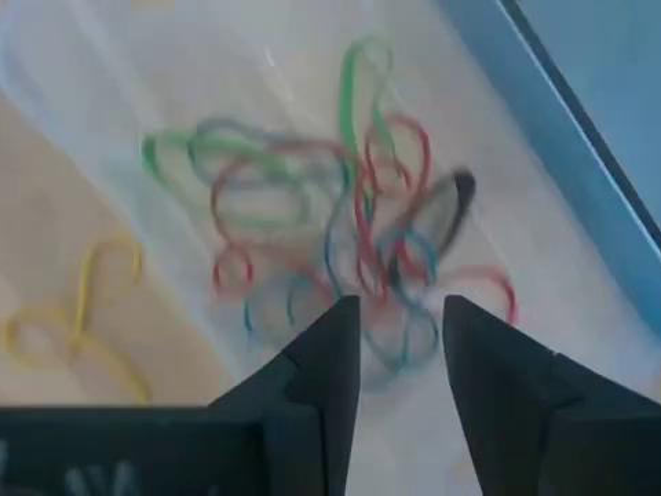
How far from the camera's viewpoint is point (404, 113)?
220 millimetres

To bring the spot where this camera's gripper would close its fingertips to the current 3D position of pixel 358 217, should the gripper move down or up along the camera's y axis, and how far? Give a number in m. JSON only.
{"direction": "up", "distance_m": 0.033}

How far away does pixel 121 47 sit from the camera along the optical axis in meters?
0.206

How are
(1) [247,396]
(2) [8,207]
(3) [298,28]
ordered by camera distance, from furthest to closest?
1. (3) [298,28]
2. (2) [8,207]
3. (1) [247,396]

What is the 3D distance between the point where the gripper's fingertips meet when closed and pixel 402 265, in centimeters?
10.8

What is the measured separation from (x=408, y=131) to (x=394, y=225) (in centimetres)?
4.7

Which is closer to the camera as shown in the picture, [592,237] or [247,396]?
[247,396]

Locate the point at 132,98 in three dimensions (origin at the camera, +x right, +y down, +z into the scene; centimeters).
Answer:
(-8.9, -6.8, 20.5)

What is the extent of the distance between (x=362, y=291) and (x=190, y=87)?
12.4cm

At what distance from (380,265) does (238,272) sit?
0.066m

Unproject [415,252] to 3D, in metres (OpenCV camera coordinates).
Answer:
(0.041, 0.002, 0.216)

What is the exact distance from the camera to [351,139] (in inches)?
8.49

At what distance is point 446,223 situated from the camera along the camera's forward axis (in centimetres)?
21.9

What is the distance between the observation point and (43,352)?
0.635ft

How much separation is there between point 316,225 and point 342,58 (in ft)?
0.273

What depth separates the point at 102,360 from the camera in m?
0.196

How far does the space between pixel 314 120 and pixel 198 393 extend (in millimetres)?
136

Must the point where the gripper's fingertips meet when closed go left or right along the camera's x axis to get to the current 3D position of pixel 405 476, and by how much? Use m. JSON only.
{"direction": "right", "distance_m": 0.020}

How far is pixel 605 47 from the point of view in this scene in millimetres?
236

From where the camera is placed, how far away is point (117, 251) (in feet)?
0.656

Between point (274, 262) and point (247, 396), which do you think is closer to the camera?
point (247, 396)

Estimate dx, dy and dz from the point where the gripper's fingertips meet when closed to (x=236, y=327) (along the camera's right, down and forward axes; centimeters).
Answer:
(-5.8, 1.7, 9.5)

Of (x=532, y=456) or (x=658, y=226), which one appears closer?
(x=532, y=456)

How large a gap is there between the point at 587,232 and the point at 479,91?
93 millimetres

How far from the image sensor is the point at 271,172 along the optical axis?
0.689 feet

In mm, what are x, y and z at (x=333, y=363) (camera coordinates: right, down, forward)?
(1, 23, 88)

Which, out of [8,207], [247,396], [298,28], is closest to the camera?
[247,396]
